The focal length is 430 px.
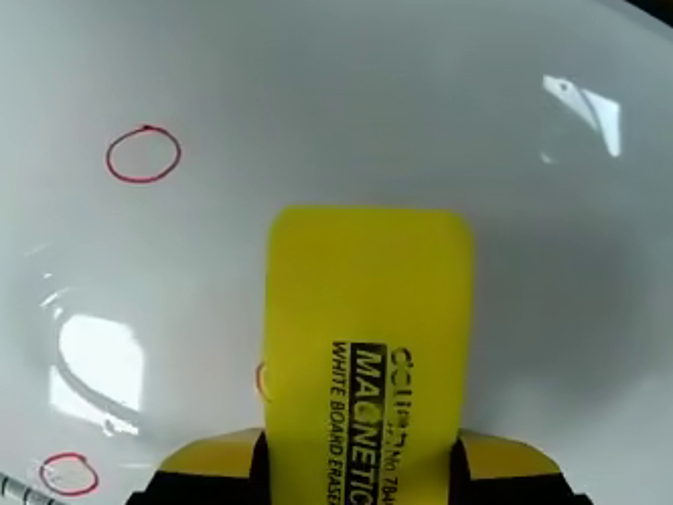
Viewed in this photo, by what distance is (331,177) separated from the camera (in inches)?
6.58

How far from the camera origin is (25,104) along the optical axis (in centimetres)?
16.5

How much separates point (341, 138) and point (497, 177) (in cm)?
6.7

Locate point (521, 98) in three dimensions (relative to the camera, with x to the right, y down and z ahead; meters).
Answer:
(0.084, -0.071, 0.173)

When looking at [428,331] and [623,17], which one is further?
[623,17]

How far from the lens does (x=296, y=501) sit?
0.088 metres

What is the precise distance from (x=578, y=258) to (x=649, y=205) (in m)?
0.056

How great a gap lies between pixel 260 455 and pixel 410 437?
34 mm

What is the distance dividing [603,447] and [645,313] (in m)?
0.069

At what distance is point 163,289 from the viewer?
0.161 metres

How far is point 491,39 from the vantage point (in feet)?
0.575

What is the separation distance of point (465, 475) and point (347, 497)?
1.10 inches

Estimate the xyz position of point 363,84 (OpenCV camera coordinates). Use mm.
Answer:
(11, -71, 171)

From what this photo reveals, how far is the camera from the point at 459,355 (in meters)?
0.092

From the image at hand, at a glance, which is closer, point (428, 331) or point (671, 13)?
point (428, 331)

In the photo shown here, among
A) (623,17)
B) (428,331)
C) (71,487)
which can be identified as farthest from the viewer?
(623,17)

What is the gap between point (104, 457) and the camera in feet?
0.503

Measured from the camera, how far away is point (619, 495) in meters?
0.159

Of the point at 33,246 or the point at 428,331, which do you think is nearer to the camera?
the point at 428,331

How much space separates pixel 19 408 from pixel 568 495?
217 millimetres

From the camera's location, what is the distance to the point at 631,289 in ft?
0.553

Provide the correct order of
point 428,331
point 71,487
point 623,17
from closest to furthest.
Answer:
point 428,331 → point 71,487 → point 623,17

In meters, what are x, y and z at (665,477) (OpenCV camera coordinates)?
(0.182, 0.127, 0.161)
